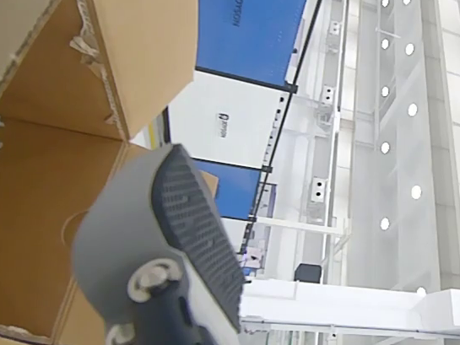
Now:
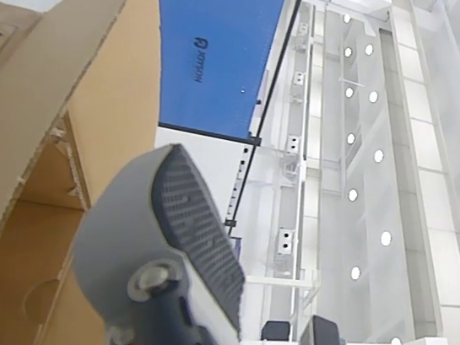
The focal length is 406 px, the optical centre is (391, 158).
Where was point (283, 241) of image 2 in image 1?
[316, 190]
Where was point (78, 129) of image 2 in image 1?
[112, 49]
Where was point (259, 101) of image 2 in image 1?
[295, 50]
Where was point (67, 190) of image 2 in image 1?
[104, 118]
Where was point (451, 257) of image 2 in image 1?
out of view
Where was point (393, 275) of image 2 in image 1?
[421, 229]
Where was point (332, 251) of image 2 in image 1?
[361, 203]
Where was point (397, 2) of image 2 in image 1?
out of view
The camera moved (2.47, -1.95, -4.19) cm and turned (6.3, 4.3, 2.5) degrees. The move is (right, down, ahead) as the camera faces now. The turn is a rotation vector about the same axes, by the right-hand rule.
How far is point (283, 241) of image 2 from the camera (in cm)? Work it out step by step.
Match in image 1: (316, 190)
Lens distortion: small
With the camera's turn undone = (316, 190) rotated by (-6.3, -4.3, -2.5) degrees = (285, 240)
Disparity in x = 285 - 283 = 2 px, too small to triangulate
Depth ≈ 694.8 cm
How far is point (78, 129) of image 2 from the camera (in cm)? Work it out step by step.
Match in image 1: (112, 49)
Lens distortion: too large to triangulate
Depth ≈ 38.5 cm
